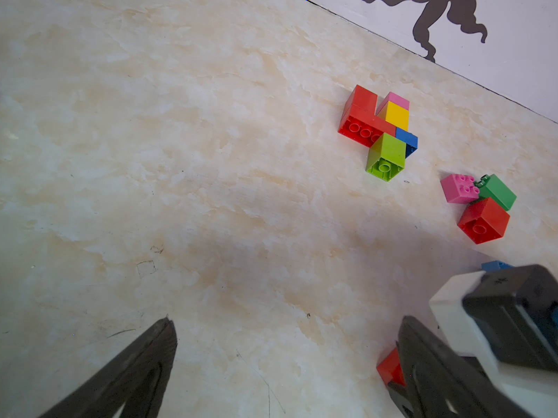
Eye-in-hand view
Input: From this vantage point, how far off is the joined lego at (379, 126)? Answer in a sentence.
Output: The distance from the camera to the joined lego at (379, 126) is 0.283 m.
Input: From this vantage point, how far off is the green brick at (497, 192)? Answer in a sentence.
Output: The distance from the camera to the green brick at (497, 192) is 0.293 m.
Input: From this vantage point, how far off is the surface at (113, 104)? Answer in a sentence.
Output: The distance from the camera to the surface at (113, 104) is 0.243 m.
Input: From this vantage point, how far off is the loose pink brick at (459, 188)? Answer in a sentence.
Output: The distance from the camera to the loose pink brick at (459, 188) is 0.296 m.
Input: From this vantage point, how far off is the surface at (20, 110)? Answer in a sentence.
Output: The distance from the camera to the surface at (20, 110) is 0.218 m.
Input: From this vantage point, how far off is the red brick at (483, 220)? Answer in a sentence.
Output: The distance from the camera to the red brick at (483, 220) is 0.276 m.
